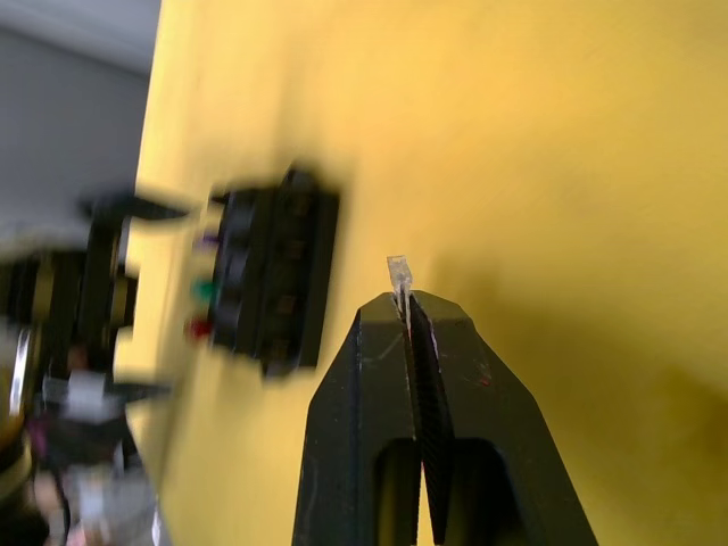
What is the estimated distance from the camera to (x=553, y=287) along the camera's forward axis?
9.1cm

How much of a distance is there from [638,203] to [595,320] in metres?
0.023

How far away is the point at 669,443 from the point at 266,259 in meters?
0.122

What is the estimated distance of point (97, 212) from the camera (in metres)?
0.204

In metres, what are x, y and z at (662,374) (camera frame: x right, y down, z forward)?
(0.052, 0.018, 0.076)

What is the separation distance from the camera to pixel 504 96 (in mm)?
107

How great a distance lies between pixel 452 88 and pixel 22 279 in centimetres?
19.7

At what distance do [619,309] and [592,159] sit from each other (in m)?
0.030

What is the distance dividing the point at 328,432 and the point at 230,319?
4.17 inches

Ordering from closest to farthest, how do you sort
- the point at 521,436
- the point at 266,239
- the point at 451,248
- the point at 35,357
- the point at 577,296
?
the point at 521,436, the point at 577,296, the point at 451,248, the point at 266,239, the point at 35,357

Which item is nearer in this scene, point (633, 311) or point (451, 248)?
point (633, 311)

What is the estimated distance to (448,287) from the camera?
116 mm

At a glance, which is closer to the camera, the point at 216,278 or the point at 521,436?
the point at 521,436

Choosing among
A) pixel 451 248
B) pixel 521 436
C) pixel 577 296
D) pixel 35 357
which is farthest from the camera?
pixel 35 357

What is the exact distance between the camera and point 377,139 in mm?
147

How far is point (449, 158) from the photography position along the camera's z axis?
11.9 centimetres

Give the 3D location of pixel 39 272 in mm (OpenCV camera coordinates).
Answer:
(-146, 1, 199)

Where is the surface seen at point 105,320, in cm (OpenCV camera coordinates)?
(-13.0, 2.6, 22.3)

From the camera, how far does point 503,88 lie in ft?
0.353

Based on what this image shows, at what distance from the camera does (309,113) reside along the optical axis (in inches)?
7.37

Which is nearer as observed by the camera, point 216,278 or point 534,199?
point 534,199

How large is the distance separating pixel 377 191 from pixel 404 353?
3.30 inches

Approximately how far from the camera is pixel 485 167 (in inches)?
4.29
